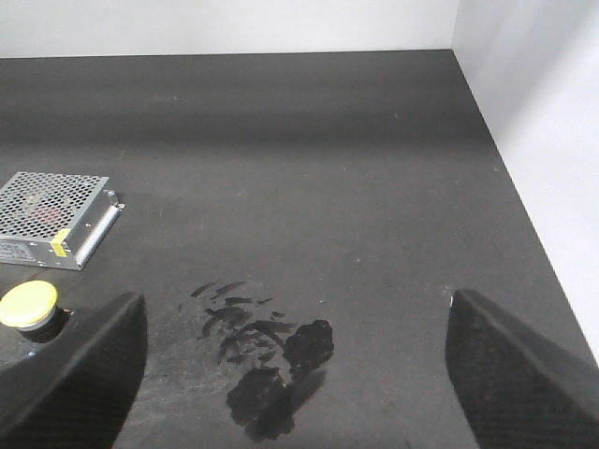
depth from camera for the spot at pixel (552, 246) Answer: 42.9 centimetres
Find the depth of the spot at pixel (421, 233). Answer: 46.6 centimetres
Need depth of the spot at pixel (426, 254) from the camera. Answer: 44.4 centimetres
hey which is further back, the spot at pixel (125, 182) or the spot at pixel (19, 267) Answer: the spot at pixel (125, 182)
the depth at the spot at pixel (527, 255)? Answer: 43.7 centimetres
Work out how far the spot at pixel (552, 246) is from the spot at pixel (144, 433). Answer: 37.7 centimetres
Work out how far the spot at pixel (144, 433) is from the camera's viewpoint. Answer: 33.2 centimetres
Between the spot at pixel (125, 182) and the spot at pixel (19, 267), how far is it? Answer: 14.8 centimetres
